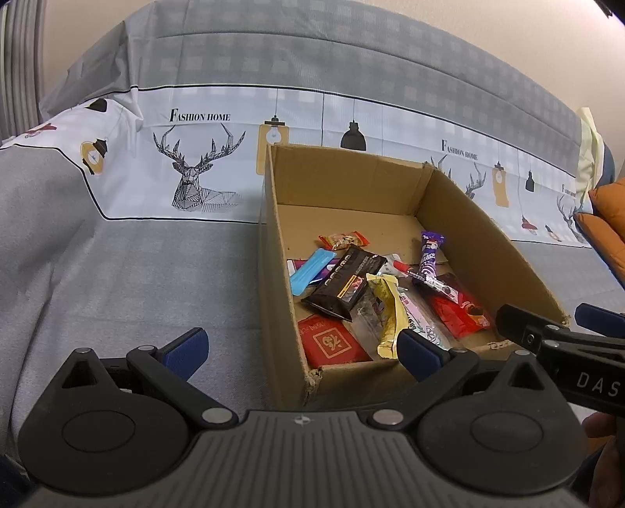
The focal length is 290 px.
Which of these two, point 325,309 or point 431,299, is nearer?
point 325,309

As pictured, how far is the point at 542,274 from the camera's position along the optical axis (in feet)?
1.594

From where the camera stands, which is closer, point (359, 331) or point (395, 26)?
point (359, 331)

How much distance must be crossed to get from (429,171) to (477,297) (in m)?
0.221

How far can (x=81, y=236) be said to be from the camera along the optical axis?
0.336 m

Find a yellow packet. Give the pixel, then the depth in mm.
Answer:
(389, 313), 263 mm

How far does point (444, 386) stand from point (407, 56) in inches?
27.82

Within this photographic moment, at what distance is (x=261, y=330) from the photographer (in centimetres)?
31.0

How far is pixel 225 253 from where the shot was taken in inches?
15.53

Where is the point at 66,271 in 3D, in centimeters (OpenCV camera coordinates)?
(-33.2, 1.3, 30.4)

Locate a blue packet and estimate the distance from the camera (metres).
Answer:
(311, 270), 0.325 metres

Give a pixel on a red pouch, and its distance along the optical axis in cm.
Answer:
(457, 317), 30.4 cm

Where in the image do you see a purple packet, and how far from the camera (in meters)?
[430, 250], 0.371 meters

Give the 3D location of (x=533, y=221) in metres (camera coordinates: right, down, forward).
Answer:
(0.692, -0.122, 0.669)

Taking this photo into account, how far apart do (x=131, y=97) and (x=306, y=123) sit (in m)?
0.378

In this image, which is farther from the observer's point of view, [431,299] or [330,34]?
[330,34]

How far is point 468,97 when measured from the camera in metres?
0.573

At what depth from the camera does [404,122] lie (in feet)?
1.901

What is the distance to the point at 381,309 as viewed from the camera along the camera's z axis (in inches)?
11.14

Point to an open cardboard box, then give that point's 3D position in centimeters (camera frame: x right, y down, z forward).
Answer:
(340, 184), at (5.6, -12.2, 44.2)

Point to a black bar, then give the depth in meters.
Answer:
(344,285), 0.308 meters

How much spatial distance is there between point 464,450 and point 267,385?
239 mm

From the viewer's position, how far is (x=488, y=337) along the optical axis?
0.293m
